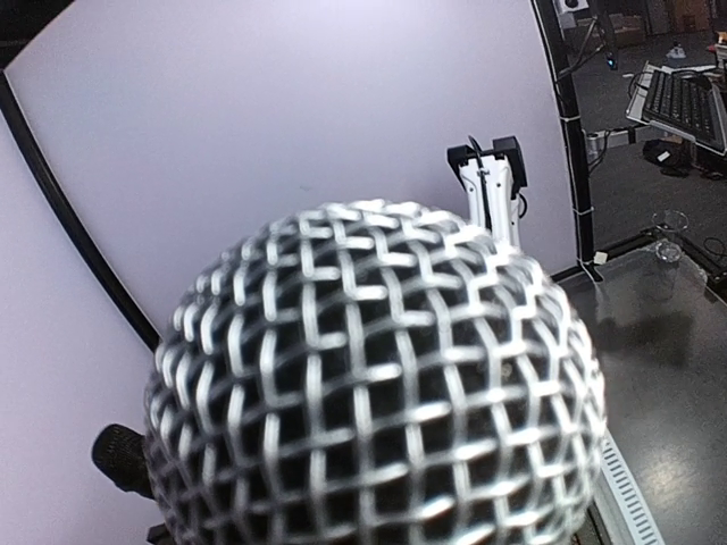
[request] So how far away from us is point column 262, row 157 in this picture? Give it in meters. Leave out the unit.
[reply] 0.672
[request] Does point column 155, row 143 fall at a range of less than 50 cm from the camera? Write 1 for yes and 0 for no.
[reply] 0
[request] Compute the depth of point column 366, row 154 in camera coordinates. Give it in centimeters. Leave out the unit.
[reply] 67.8
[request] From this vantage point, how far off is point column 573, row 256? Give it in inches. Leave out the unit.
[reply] 31.4
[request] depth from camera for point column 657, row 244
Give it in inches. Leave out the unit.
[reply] 29.1
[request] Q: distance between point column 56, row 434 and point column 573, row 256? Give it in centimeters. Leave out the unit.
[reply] 111.4
